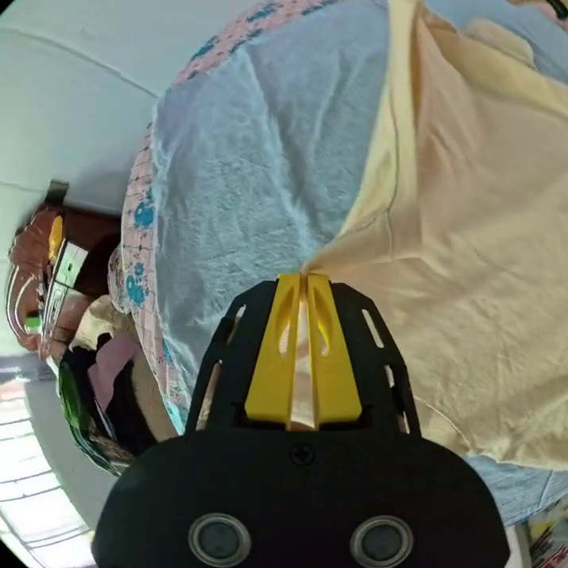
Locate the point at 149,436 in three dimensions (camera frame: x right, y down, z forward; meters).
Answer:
(-0.852, 0.941, 1.068)

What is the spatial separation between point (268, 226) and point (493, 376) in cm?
40.5

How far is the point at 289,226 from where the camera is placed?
33.8 cm

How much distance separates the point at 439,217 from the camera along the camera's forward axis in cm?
23.8

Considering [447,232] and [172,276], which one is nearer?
[447,232]

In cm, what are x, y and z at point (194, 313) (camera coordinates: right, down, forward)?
(-17.2, 5.6, 40.9)

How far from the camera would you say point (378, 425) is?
55 millimetres

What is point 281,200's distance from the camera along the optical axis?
13.52 inches

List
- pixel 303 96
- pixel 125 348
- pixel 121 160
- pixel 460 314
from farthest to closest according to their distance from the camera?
1. pixel 125 348
2. pixel 121 160
3. pixel 303 96
4. pixel 460 314

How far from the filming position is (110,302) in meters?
1.253

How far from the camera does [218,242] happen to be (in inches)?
15.65

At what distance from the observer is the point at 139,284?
529 millimetres

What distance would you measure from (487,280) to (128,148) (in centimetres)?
134.9

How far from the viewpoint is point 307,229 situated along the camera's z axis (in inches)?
12.81

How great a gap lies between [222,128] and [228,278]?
12.85 inches

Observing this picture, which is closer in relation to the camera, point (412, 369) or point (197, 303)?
point (412, 369)

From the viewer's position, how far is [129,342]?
4.015 ft

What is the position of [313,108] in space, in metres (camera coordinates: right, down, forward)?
(0.046, -0.309, 0.321)

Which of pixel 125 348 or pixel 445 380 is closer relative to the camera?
pixel 445 380

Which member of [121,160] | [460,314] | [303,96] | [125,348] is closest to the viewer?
[460,314]

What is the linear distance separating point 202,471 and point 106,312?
1.678 metres

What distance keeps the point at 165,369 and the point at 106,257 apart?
112.8cm

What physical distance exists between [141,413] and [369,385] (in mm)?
1591
